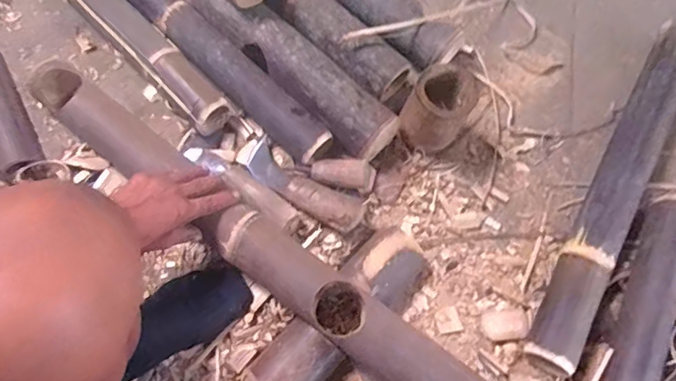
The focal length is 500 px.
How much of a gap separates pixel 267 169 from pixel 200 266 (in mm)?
171

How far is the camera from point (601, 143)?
812 mm

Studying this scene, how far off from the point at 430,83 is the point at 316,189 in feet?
0.736

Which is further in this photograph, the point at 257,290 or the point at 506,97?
the point at 506,97

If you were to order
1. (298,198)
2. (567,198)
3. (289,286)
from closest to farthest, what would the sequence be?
(289,286) → (298,198) → (567,198)

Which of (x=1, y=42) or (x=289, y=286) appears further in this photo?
(x=1, y=42)

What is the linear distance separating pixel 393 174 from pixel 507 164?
0.183 meters

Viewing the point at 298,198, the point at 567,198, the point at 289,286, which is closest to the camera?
the point at 289,286

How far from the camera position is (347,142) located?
0.727 metres

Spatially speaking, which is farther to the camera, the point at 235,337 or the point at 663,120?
the point at 663,120

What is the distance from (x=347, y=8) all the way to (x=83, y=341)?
0.691m

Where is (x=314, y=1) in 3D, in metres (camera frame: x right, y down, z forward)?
(-0.039, -0.299, 0.783)

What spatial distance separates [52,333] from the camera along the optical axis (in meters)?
0.207

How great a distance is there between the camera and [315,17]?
0.768 metres

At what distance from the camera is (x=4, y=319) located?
0.196 m

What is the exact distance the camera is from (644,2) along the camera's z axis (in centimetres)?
93.6

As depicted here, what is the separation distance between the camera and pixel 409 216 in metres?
0.747

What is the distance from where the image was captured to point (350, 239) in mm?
724

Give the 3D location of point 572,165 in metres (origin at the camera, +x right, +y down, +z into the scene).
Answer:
(0.359, -0.039, 0.800)

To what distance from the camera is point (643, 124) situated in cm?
77.6

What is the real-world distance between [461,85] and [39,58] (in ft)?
2.234

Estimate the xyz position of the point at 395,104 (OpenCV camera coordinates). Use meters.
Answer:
(0.092, -0.141, 0.826)

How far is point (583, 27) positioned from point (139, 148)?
77.3cm
